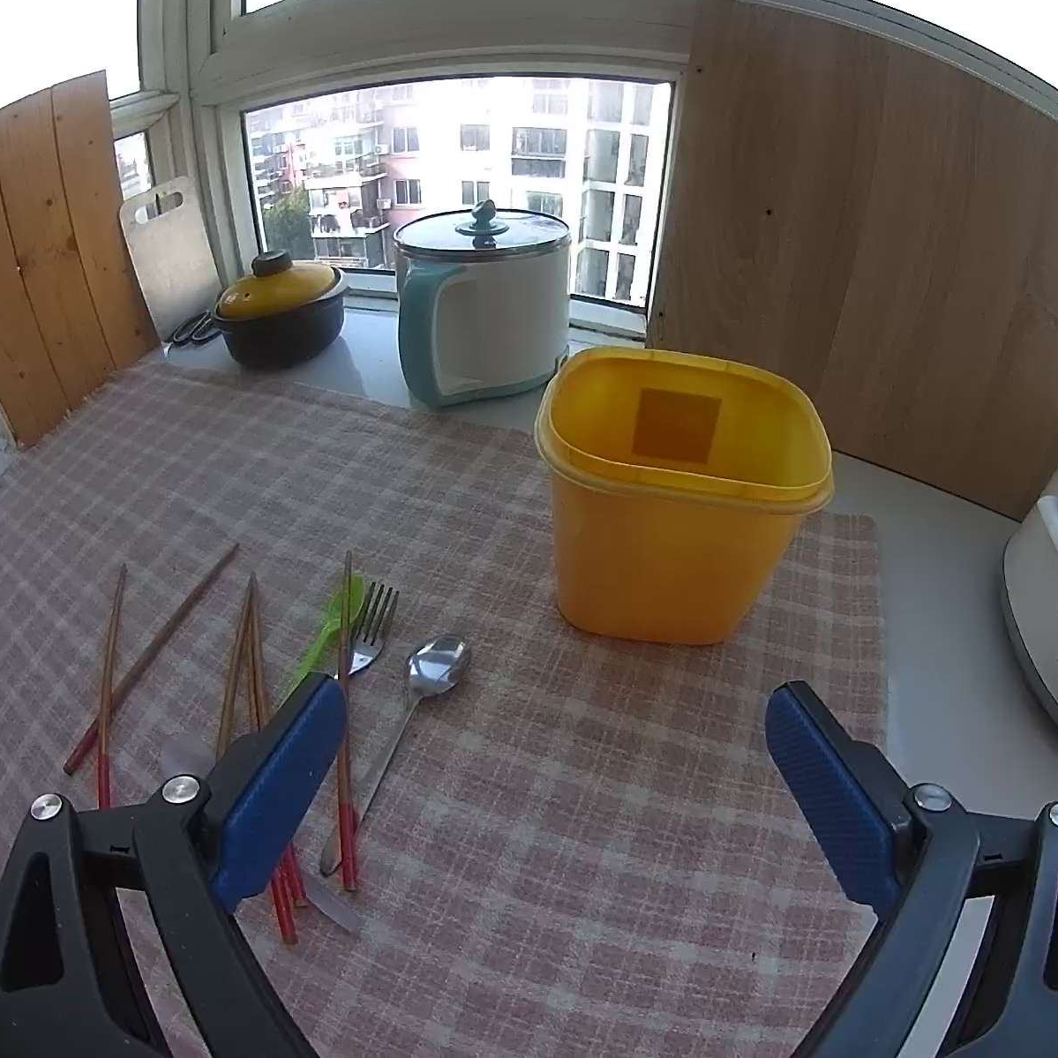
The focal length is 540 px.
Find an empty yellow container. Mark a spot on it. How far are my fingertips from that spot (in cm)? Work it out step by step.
Where the fingertips would meet: pixel (556, 674), depth ~ 12.9 cm
Empty yellow container: pixel (680, 503), depth ~ 22.8 cm
Forward = object depth - fingertip depth = 22.8 - 12.9 = 9.9 cm
Right of the fingertips ~ 5.4 cm
Down from the fingertips ~ -4.6 cm
Straight-line distance = sqrt(forward**2 + right**2 + down**2) = sqrt(9.9**2 + 5.4**2 + (-4.6)**2) = 12.2 cm
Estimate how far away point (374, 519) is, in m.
0.393
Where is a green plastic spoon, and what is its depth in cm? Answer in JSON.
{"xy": [325, 635], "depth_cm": 31.3}
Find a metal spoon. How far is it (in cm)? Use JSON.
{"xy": [431, 675], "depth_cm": 30.3}
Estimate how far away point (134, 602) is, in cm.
32.1
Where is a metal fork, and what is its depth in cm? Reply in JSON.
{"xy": [369, 631], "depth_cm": 32.3}
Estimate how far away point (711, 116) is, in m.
0.358
